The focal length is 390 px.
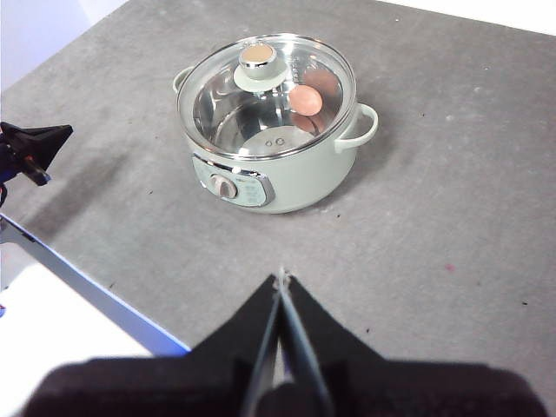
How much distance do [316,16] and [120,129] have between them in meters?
0.46

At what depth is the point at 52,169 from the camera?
671 millimetres

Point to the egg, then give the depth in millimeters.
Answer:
(306, 99), 588 millimeters

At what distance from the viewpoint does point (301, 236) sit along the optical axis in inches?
21.38

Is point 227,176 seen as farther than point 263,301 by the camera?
Yes

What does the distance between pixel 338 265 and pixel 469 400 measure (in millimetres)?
464

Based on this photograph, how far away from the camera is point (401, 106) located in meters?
0.65

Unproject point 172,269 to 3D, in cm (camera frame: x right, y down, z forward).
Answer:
(-15.5, 8.6, 53.8)

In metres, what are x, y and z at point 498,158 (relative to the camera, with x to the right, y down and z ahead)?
(0.309, -0.071, 0.571)

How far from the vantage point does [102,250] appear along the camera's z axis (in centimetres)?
56.8

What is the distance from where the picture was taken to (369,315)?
0.47 meters

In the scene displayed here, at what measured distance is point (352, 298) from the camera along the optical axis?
0.49m

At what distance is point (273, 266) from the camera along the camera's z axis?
0.52 m

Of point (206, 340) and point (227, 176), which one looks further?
point (227, 176)

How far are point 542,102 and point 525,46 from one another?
0.14 meters

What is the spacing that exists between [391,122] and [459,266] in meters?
0.26

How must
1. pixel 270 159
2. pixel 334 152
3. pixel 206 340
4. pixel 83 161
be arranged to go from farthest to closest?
pixel 83 161 > pixel 334 152 > pixel 270 159 > pixel 206 340

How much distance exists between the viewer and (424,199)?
550 mm
